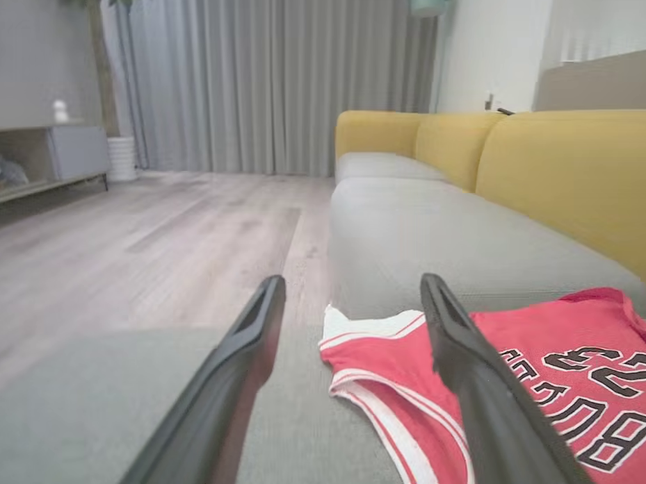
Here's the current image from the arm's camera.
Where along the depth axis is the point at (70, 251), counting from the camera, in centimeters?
About 152.7 cm.
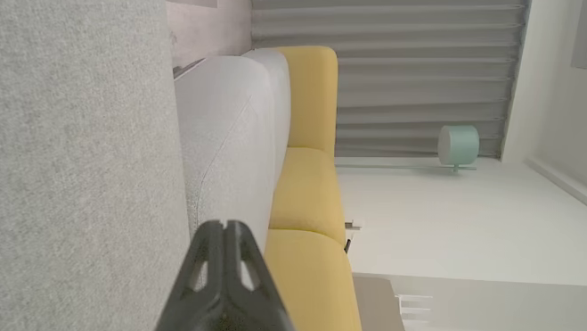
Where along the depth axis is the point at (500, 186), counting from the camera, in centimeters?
About 328.1 cm.
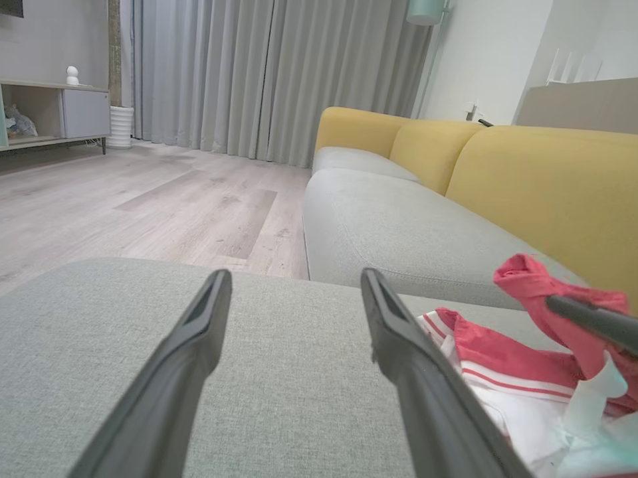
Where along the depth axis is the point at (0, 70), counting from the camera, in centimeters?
About 176.7 cm.
